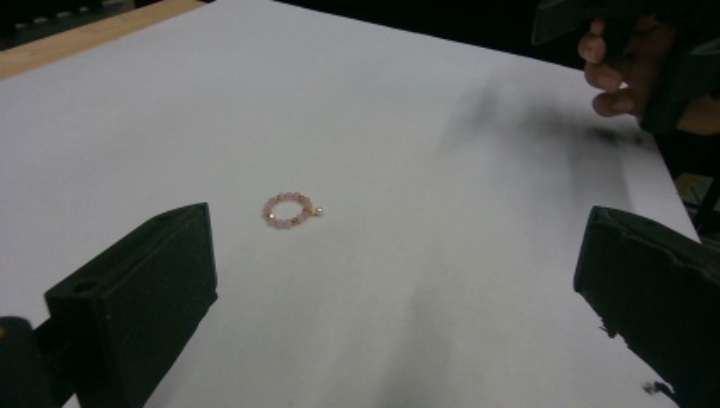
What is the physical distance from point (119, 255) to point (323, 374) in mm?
106

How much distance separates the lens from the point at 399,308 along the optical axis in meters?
0.174

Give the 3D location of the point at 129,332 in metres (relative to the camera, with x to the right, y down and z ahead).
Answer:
(-0.038, 0.021, 0.060)

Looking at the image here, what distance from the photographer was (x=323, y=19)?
441 mm

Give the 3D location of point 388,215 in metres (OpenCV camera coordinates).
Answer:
(0.016, 0.006, 0.219)

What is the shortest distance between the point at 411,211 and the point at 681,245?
0.538 ft

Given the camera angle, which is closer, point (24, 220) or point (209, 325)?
point (209, 325)

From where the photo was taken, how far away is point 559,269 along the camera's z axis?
20.2 centimetres

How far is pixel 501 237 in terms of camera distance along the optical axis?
0.708 ft

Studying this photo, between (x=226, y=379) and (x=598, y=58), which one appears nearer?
(x=226, y=379)

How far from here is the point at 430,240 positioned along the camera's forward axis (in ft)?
0.684

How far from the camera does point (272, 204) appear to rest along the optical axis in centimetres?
21.5

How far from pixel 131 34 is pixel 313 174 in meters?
0.282

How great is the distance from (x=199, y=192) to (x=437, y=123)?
7.39 inches

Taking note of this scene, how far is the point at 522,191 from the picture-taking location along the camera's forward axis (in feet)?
0.817

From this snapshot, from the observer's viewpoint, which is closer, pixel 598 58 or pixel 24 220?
pixel 24 220

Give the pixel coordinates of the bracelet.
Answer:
(291, 209)

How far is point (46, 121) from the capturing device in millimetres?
251
